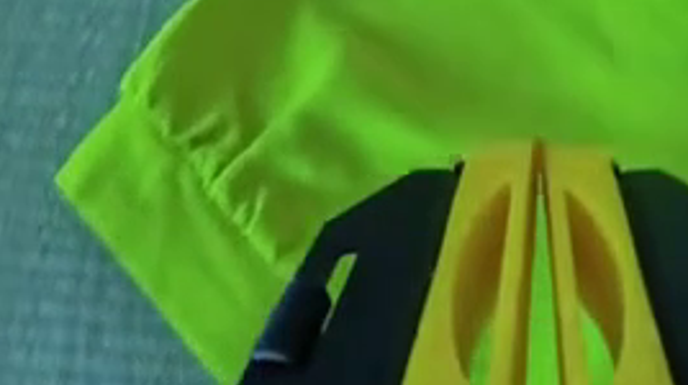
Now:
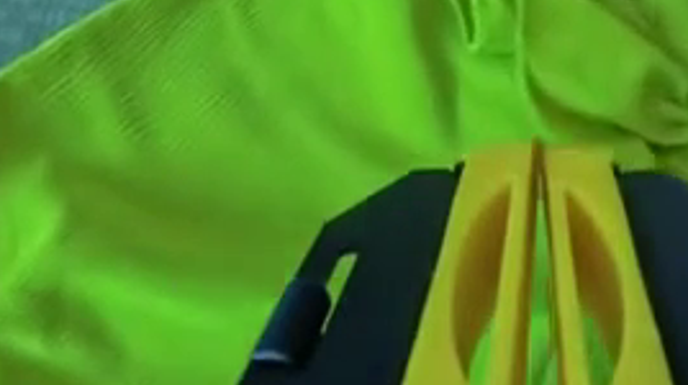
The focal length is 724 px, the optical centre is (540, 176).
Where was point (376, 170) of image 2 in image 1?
[582, 44]
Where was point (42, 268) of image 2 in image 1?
[319, 101]
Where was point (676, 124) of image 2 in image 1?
out of view
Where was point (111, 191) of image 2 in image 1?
[368, 43]
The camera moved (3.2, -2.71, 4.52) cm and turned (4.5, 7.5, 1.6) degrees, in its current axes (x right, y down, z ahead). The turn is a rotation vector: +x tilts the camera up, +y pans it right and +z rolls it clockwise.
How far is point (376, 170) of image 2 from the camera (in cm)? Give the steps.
Match in image 1: (582, 44)
Lens distortion: small
With the camera's turn undone = (582, 44) rotated by (-4.5, -7.5, -1.6) degrees = (484, 102)
Parallax in x = 484 - 376 = 108 px
Pixels from centre = 484 - 540 = -56 px
Depth = (focal length * move right - pixels from centre * move ahead) / parallax = (724 * 3.2 - (-56) * 4.52) / 108 = (2316.8 - (-253.12)) / 108 = 2569.92 / 108 = 23.8 cm
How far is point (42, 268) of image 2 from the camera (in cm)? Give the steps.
Match in image 1: (319, 101)
Lens distortion: too large to triangulate
Estimated depth ≈ 17.1 cm
